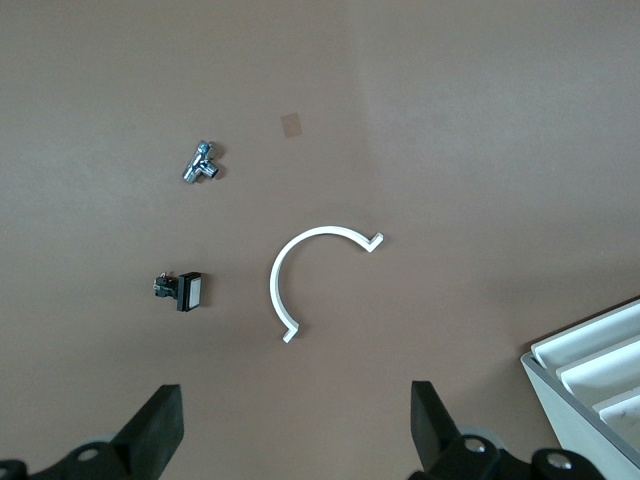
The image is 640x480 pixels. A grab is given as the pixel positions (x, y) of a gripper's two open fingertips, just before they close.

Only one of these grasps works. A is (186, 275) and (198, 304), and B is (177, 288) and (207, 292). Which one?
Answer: B

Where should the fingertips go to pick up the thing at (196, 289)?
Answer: [[172, 288], [213, 291]]

